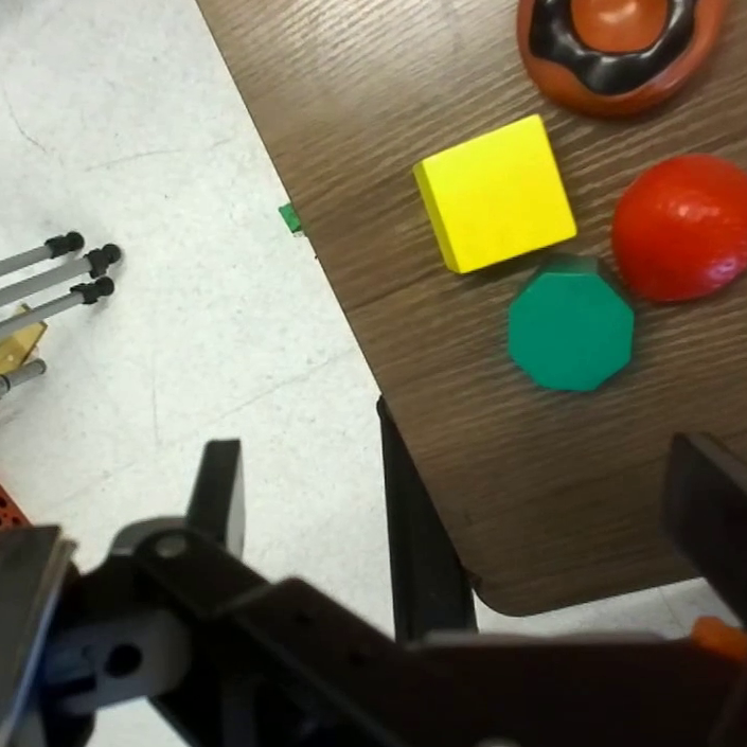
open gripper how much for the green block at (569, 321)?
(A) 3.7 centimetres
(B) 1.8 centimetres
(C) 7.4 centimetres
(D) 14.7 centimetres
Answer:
A
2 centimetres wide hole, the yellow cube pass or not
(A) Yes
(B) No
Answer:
B
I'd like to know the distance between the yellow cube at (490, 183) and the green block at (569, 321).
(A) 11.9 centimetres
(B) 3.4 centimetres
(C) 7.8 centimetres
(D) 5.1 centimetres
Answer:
D
